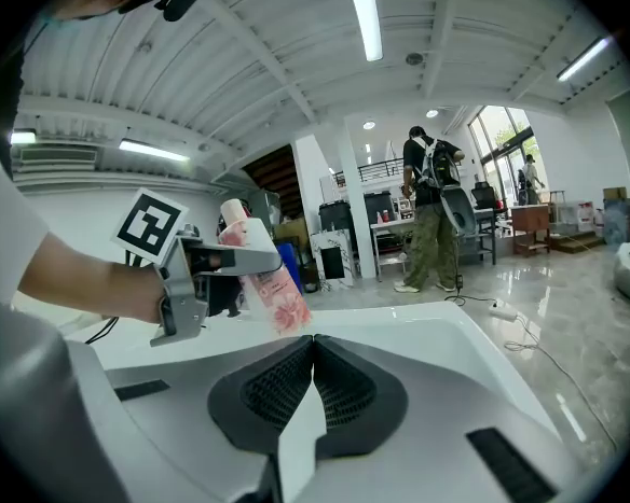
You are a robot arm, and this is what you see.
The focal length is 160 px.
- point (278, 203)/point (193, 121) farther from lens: Point (278, 203).
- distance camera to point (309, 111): 2.01 m.
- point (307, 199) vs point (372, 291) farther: Point (307, 199).
